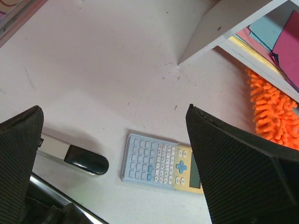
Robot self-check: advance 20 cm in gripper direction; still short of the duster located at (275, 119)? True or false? False
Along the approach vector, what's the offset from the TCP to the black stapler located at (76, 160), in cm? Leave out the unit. 4.4
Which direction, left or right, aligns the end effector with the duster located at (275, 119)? right
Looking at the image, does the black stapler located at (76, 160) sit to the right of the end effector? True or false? False
